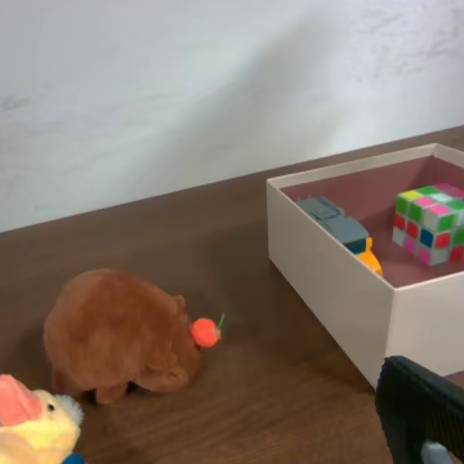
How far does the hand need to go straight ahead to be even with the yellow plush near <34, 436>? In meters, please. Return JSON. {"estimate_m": 0.094}
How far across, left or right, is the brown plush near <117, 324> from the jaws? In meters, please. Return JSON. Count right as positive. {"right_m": -0.044}
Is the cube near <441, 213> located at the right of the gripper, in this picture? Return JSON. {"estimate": true}
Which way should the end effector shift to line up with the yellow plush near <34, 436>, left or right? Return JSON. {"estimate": "left"}
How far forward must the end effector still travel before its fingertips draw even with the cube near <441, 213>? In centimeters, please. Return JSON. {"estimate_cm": 27.7}
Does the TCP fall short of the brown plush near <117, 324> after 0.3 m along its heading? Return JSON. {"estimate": false}
